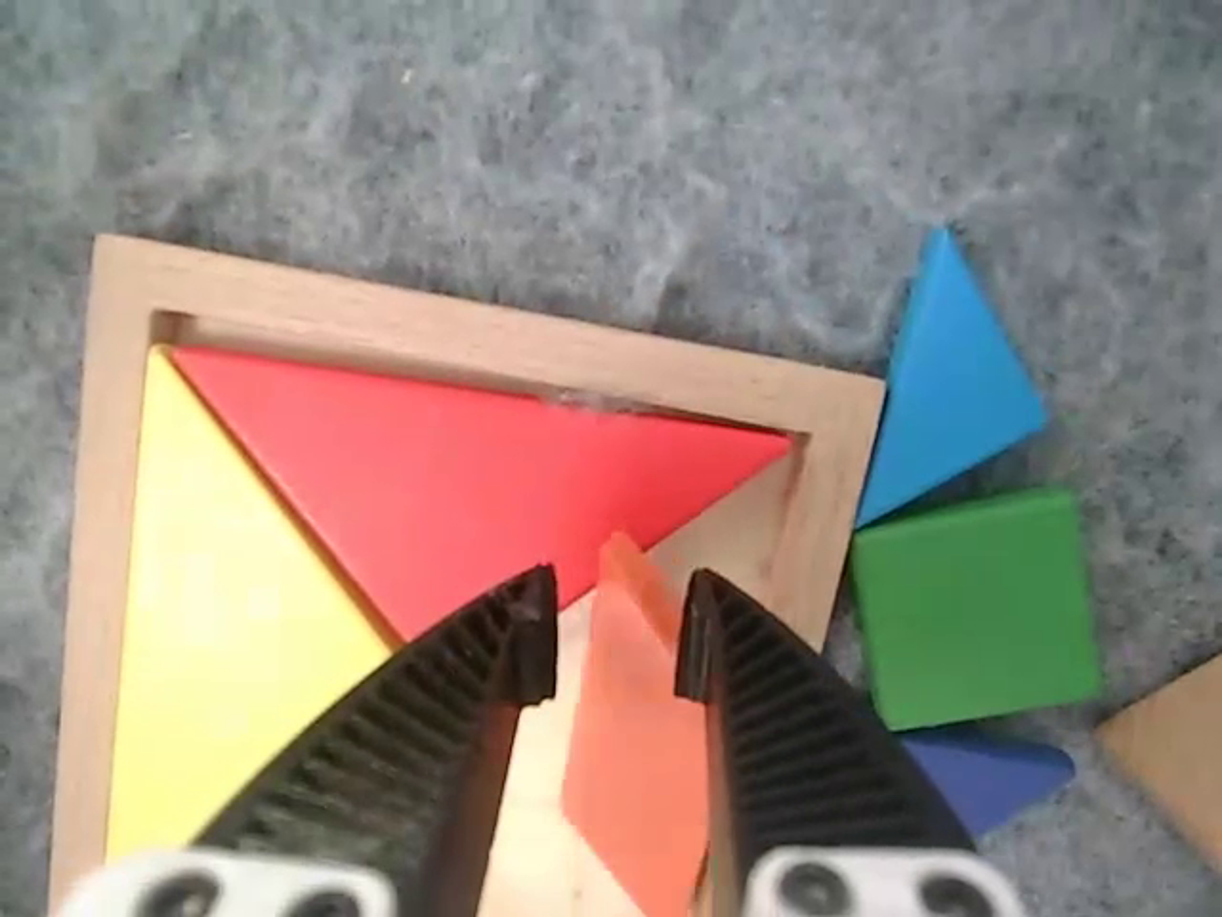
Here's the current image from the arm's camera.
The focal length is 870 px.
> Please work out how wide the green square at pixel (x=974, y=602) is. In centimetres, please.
3.6 cm.
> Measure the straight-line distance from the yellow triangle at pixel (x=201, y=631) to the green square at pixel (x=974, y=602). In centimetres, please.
12.7 cm.
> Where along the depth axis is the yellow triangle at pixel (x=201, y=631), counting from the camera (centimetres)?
14.2 cm.
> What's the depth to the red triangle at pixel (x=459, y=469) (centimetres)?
13.7 cm.
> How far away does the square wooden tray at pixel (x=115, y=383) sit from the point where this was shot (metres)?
0.136 m.
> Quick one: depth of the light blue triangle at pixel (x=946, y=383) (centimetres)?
13.7 cm.
